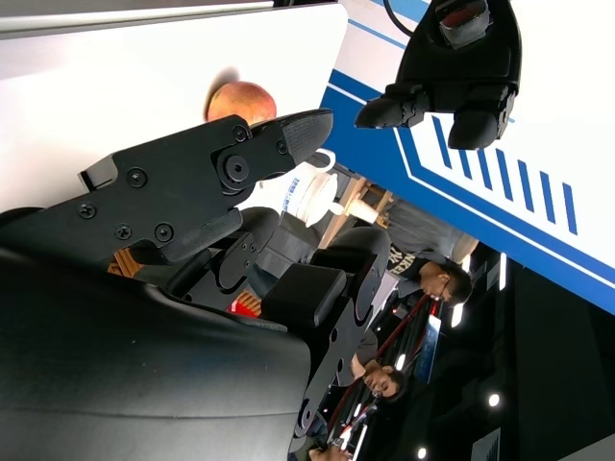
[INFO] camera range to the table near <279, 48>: 46 centimetres
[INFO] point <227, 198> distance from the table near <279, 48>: 44 centimetres
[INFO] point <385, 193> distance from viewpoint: 162 centimetres
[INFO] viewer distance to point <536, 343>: 344 centimetres
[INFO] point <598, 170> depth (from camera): 95 centimetres
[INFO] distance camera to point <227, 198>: 9 centimetres
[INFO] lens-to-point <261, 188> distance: 61 centimetres
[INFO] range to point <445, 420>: 390 centimetres
